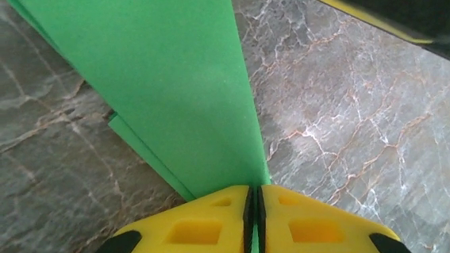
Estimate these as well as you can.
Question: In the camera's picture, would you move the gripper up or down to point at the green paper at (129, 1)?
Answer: up

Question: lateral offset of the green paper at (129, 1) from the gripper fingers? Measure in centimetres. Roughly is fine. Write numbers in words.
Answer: left by three centimetres

